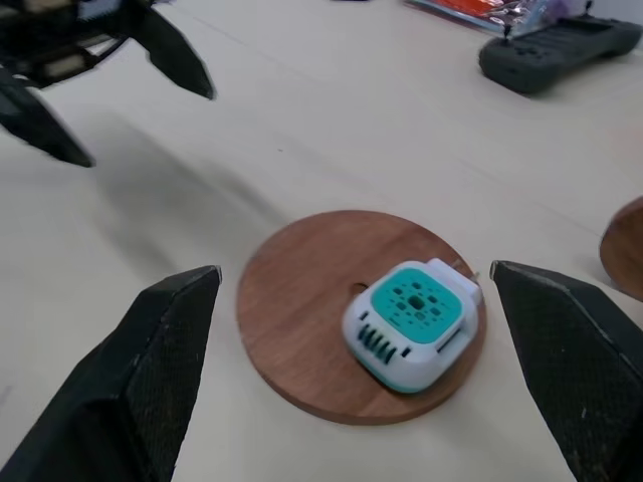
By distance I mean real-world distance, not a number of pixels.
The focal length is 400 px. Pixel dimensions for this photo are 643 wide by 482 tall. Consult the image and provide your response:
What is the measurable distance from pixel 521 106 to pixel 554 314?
1.350 feet

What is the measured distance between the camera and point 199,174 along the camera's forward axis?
317 millimetres

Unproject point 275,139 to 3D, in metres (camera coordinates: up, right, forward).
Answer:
(0.091, -0.036, 0.356)

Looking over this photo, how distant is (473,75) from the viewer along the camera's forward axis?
0.466 metres

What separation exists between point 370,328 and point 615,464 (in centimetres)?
12.0

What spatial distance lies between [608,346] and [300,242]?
20.3cm

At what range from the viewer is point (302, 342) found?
208mm

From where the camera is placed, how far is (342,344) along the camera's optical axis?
208 mm

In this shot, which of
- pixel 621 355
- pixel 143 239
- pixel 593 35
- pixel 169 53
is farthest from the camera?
pixel 593 35

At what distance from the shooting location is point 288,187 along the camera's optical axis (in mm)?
310

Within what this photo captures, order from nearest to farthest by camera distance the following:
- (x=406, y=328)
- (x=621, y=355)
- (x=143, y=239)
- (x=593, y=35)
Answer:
1. (x=621, y=355)
2. (x=406, y=328)
3. (x=143, y=239)
4. (x=593, y=35)

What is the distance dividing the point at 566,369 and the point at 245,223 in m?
0.232

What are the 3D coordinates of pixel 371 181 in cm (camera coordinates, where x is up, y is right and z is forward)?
(4.8, 4.4, 32.0)

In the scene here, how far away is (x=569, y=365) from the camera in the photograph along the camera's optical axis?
7.2 cm

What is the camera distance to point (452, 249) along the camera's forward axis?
0.838 feet

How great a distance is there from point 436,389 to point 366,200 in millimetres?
153

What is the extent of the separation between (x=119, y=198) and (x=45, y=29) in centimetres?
12.2

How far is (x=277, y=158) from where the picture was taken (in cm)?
33.6

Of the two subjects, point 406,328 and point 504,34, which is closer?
point 406,328

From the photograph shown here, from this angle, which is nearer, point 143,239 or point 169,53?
point 169,53

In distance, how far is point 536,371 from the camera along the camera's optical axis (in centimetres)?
8.2

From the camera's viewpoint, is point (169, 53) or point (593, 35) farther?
point (593, 35)

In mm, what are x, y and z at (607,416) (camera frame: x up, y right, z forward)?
(-28, 46, 62)
